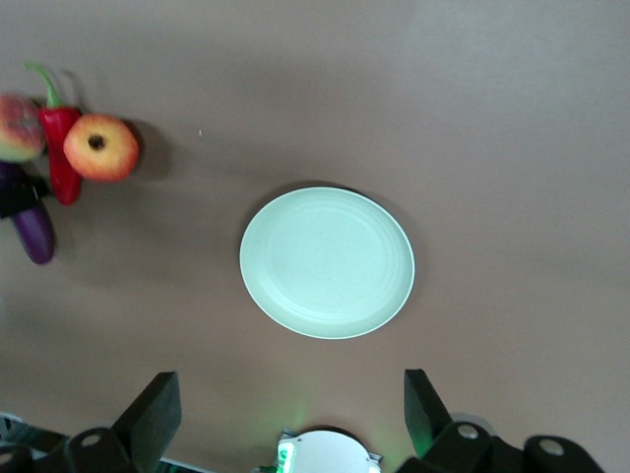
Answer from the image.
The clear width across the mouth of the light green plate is 21.0 cm.
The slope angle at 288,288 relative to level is 7 deg.
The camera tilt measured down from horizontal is 62 deg.
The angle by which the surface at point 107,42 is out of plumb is 90 deg.
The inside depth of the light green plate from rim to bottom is 1.9 cm.
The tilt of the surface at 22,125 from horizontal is 67 deg.
